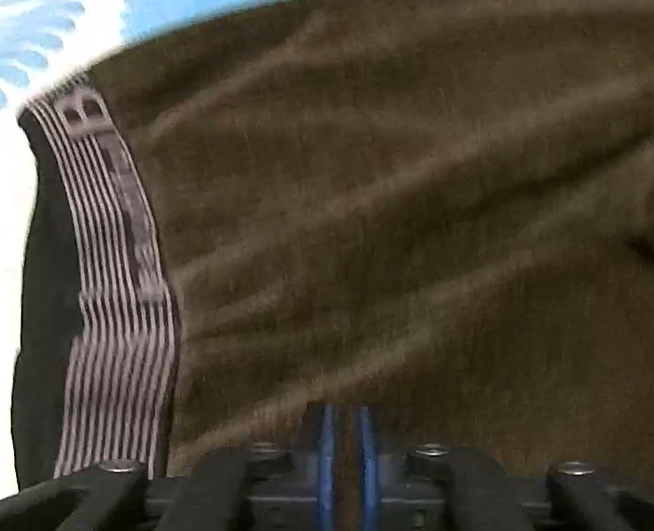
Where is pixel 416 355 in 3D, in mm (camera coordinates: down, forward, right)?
(35, 251, 35)

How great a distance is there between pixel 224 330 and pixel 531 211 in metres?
0.141

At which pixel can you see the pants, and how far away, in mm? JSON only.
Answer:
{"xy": [546, 234], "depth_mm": 275}

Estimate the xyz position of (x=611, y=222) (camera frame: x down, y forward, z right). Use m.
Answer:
(-0.019, 0.264, 0.122)

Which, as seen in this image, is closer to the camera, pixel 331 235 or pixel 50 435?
pixel 50 435

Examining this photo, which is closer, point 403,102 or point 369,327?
point 369,327

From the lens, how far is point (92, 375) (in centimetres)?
22.9

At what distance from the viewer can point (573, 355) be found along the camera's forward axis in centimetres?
25.5

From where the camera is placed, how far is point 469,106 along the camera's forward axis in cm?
31.0

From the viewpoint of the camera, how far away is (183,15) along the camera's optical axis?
15.49 inches

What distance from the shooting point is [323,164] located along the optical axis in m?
0.292

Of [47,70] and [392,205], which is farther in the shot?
[47,70]

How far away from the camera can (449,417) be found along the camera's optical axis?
0.797 ft

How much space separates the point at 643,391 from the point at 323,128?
0.606 ft

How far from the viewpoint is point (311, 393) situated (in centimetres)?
23.9

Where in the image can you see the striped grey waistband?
(120, 305)

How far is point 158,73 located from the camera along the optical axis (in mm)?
321

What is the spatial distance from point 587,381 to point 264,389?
129 mm
